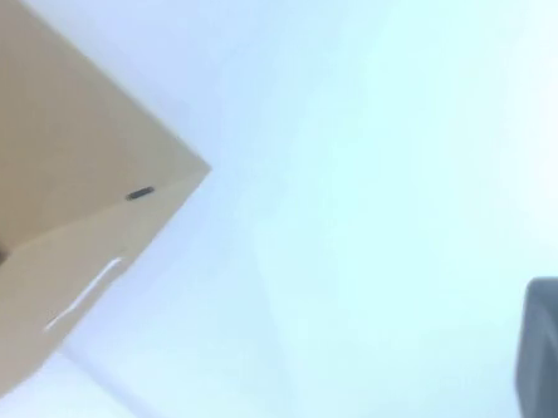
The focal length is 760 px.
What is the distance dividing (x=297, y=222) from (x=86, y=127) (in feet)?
0.735

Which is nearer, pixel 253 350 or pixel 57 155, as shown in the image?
pixel 57 155

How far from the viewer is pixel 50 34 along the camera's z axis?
666 millimetres

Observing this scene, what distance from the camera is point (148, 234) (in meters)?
0.685

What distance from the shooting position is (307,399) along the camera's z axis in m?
0.772

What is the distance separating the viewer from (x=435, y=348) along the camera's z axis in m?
0.716

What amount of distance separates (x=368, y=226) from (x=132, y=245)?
8.24 inches

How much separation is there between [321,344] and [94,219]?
1.128ft

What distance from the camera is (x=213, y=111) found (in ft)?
2.190

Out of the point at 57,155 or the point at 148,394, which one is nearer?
the point at 57,155

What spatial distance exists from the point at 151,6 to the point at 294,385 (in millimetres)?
393

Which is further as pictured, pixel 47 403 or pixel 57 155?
pixel 47 403

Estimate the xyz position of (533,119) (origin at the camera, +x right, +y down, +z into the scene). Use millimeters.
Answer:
(205, -72, 611)

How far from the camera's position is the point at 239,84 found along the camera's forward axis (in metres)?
0.653

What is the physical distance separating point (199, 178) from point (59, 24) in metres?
0.181

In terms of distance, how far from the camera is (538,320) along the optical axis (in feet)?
0.336

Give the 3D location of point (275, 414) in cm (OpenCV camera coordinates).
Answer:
(-0.3, 21.2, 78.9)

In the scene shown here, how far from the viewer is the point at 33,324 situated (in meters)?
0.570

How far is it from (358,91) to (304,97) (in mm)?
47

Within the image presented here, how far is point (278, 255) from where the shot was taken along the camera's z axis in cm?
71.3

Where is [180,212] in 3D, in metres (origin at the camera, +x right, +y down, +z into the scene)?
(-0.093, 0.004, 0.717)
